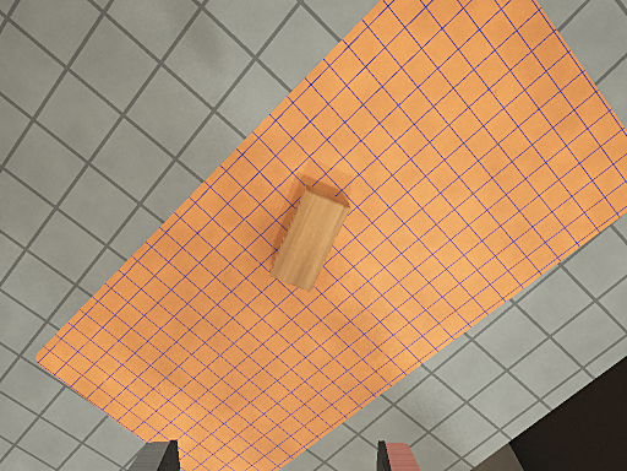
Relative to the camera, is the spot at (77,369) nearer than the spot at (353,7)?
no
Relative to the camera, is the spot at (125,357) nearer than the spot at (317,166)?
no
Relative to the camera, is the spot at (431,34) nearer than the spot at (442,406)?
yes
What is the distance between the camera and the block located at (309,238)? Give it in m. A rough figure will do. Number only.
0.30
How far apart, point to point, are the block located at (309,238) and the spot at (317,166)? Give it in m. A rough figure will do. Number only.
0.05
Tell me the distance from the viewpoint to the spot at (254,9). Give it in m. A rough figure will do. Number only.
0.27
